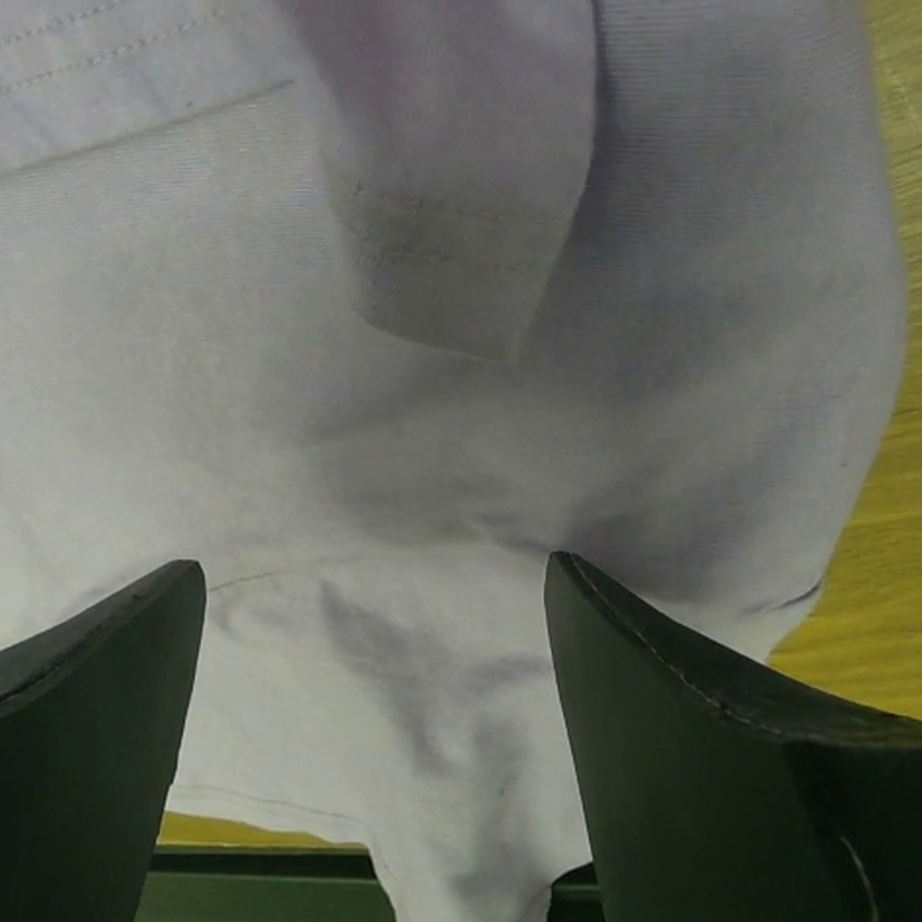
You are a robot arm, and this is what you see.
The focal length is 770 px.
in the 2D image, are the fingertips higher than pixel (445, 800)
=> yes
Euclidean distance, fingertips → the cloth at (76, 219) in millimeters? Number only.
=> 89
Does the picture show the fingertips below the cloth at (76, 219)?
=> yes
